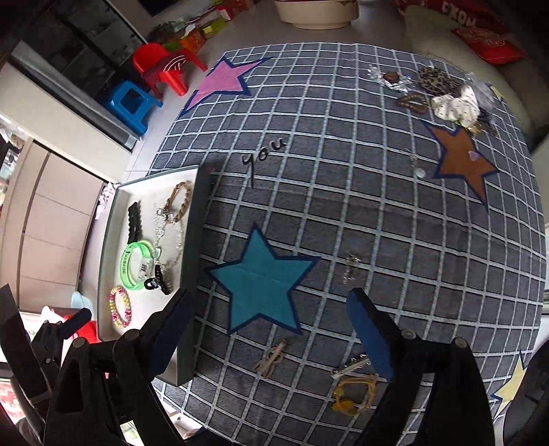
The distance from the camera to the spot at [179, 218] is 11 inches.
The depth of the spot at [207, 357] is 9 inches.
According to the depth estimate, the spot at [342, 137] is 10 inches from the camera.
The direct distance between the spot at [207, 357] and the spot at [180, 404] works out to 4 inches.
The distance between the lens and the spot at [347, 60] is 11 inches.
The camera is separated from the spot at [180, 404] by 8 inches.
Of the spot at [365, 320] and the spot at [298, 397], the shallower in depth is the spot at [365, 320].
